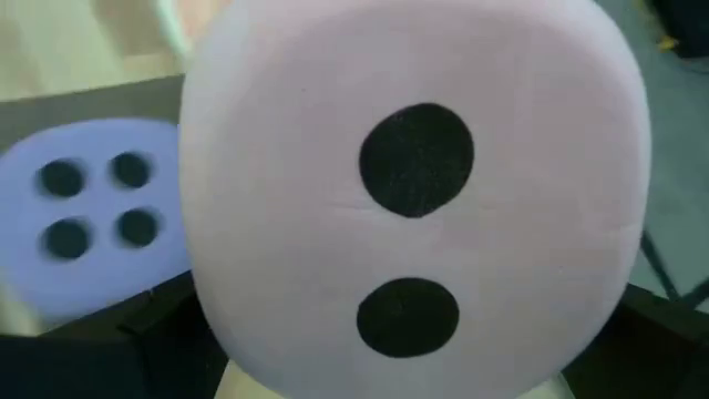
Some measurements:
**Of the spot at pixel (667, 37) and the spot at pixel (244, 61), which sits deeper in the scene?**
the spot at pixel (667, 37)

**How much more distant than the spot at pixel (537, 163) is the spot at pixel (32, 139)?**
9.0 centimeters

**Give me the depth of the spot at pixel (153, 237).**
15.3 centimeters

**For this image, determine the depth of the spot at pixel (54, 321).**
14.5 centimeters

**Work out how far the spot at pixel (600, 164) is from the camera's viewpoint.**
6.1 centimeters

